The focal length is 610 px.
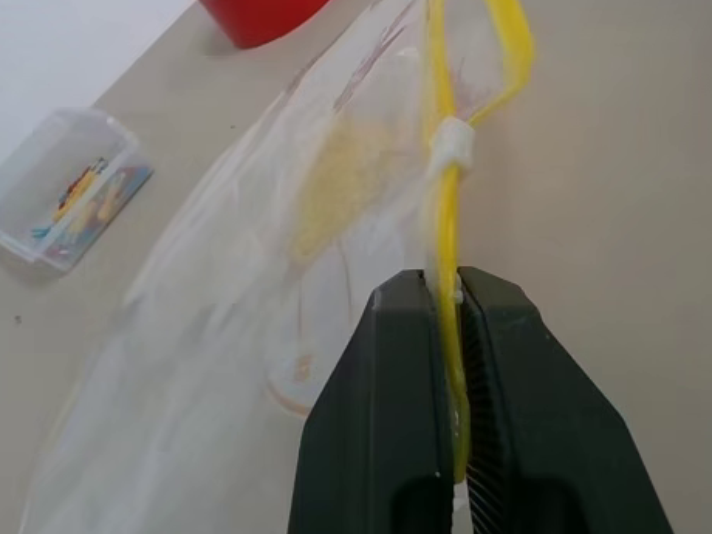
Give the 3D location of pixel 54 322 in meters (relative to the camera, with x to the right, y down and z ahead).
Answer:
(-0.162, 0.030, 0.335)

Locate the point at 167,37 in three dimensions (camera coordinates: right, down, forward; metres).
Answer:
(-0.169, -0.207, 0.542)

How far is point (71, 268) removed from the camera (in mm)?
363

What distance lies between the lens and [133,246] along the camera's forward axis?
0.338m

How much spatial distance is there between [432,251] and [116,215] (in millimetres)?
324

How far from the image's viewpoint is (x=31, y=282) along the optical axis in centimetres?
38.2

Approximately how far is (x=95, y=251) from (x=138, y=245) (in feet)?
0.137

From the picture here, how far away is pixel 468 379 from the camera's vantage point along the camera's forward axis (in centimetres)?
7.8

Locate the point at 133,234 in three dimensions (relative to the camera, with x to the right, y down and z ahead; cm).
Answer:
(-12.5, -1.9, 34.7)

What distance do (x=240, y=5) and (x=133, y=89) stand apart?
0.505ft

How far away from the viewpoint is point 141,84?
1.651 feet

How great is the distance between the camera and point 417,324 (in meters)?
0.076

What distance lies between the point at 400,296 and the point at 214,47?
1.442 ft

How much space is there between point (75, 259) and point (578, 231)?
293mm

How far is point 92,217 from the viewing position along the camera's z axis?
1.194 ft

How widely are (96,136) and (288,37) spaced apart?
143 millimetres

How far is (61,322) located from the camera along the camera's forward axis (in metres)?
0.332

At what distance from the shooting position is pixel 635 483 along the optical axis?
61mm
